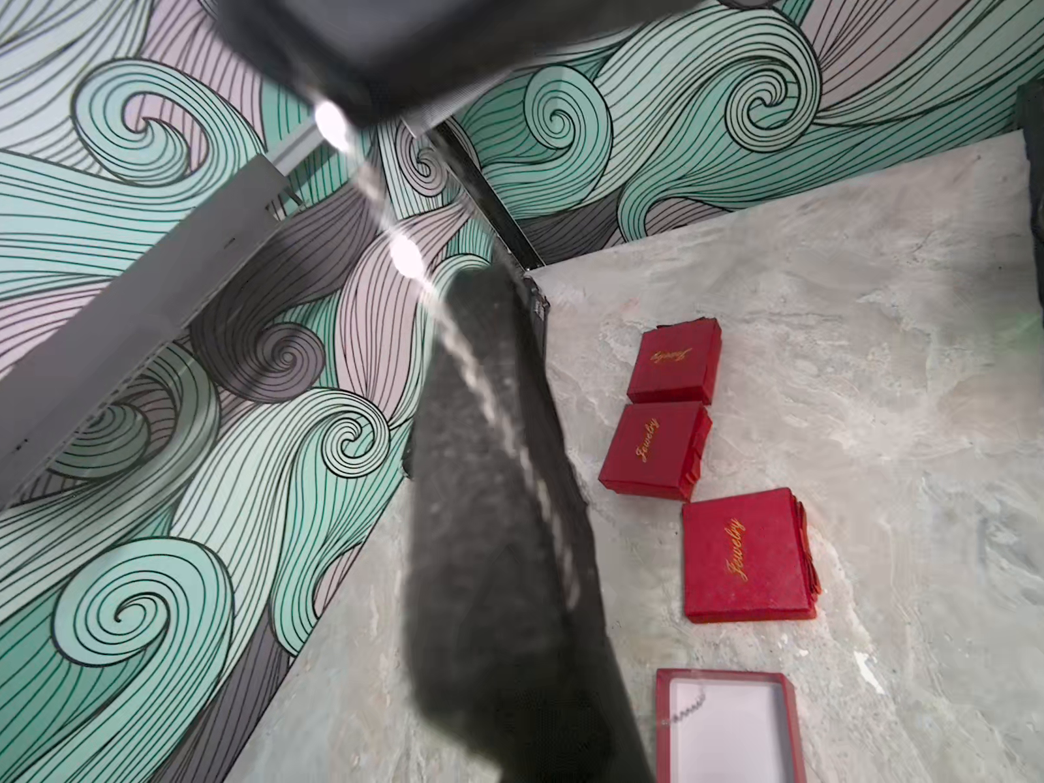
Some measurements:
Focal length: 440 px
Question: Do you know how wide the red jewelry box near <744, 536> is? No need to be exact.
Answer: 9 centimetres.

Question: Depth estimate for the red jewelry box near <744, 536>, please. No need to be exact.
Answer: 33 centimetres.

